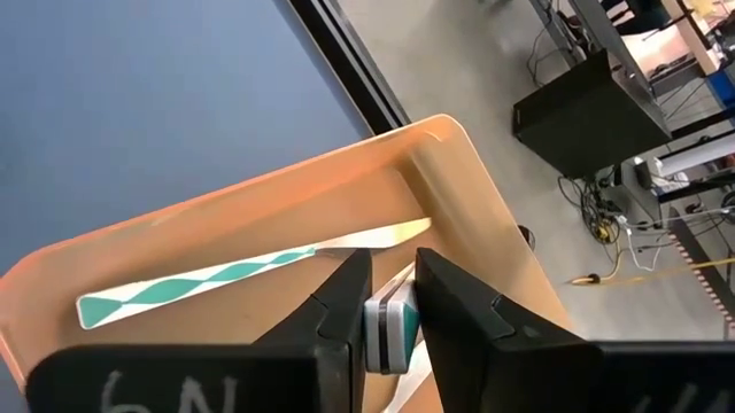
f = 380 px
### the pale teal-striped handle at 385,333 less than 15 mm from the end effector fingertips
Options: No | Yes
No

